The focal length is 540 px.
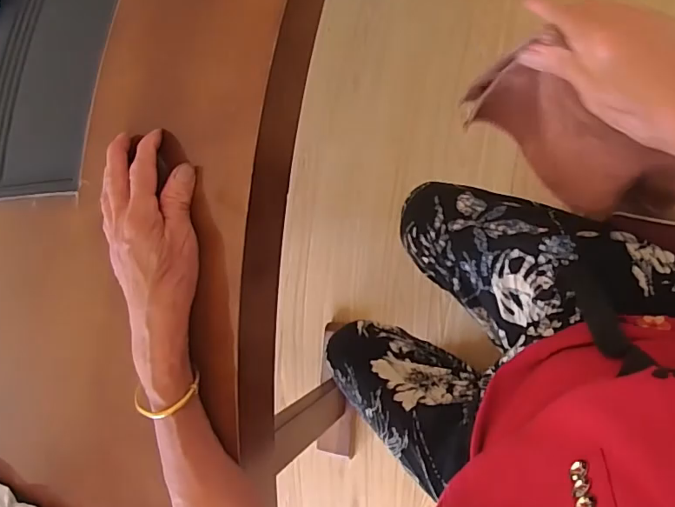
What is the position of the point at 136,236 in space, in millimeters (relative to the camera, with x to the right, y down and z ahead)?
(-141, -17, 355)

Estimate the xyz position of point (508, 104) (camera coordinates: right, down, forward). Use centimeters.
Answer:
(12.6, -12.0, 40.0)

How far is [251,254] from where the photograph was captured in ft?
1.257

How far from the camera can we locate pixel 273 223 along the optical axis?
16.39 inches

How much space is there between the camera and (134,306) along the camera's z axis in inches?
14.10

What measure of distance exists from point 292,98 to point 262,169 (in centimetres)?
6.8

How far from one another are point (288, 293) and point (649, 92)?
0.929 meters

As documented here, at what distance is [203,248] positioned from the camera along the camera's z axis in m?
0.381

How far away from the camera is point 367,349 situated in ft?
2.089

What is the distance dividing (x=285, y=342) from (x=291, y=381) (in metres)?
0.084

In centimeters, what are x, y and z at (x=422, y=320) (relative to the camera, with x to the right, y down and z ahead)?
(16.7, 13.1, 103.5)

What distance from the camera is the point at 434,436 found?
52.7cm

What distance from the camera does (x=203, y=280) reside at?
378 mm

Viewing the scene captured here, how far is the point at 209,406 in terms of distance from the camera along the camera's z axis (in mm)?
375

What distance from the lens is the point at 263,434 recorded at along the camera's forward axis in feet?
1.373
